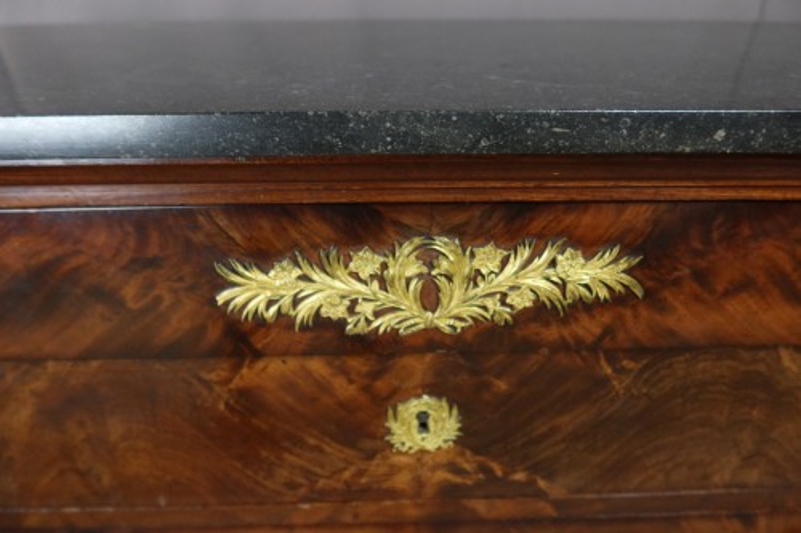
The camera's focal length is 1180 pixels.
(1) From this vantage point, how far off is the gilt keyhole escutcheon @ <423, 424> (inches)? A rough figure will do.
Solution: About 28 in
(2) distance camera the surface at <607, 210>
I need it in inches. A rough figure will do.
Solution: About 25 in
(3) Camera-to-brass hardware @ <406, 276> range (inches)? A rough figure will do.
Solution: About 26 in
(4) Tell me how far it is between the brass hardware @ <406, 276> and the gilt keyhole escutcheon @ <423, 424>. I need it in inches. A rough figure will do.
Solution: About 4 in
